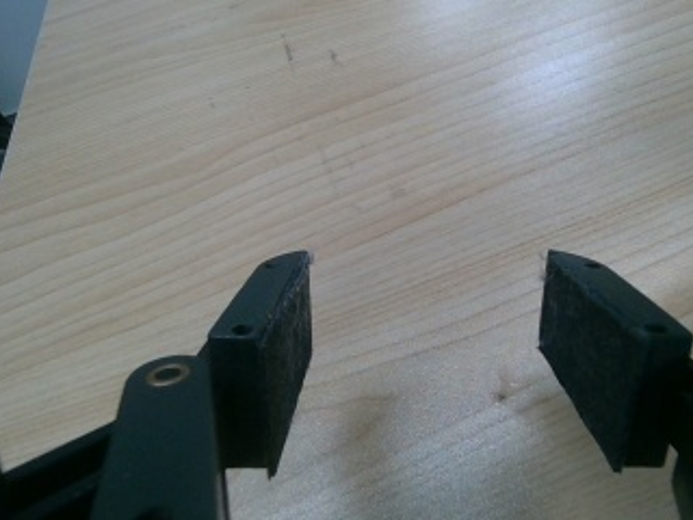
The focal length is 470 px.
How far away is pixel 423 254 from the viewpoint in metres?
0.15

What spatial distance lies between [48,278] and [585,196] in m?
0.20

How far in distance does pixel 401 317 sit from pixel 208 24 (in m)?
0.23

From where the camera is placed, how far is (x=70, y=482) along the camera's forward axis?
0.06m

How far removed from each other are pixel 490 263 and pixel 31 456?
5.82 inches

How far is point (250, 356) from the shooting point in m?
0.07

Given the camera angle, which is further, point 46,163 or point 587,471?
point 46,163

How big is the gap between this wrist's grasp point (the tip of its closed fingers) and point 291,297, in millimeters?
37

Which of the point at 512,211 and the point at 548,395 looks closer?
the point at 548,395

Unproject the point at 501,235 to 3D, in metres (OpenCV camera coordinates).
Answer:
(0.051, -0.008, 0.150)

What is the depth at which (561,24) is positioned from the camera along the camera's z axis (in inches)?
8.22

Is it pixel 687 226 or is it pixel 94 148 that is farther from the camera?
pixel 94 148

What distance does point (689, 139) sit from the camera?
15.5 centimetres

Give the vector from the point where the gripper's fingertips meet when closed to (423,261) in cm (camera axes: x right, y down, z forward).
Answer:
(0.7, -0.7, 3.9)

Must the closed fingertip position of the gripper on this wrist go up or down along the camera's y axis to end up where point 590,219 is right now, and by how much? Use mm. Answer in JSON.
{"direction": "up", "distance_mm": 20}

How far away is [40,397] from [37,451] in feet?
0.06

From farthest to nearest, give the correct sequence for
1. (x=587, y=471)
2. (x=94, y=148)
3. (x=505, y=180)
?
1. (x=94, y=148)
2. (x=505, y=180)
3. (x=587, y=471)

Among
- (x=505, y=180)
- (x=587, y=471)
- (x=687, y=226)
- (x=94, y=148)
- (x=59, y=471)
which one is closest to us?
(x=59, y=471)

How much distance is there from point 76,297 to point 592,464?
0.17m

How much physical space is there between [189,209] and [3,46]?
4.651ft

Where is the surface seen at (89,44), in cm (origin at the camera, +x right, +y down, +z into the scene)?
(-15.9, -13.4, 30.2)

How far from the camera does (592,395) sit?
0.260 feet

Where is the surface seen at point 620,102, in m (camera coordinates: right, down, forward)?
(0.105, -0.060, 0.172)

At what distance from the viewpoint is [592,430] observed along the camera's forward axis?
80 millimetres

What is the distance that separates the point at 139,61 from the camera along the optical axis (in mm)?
274

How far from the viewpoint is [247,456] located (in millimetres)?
76

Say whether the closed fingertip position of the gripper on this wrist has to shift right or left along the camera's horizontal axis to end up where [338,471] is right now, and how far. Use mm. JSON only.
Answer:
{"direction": "left", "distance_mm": 20}
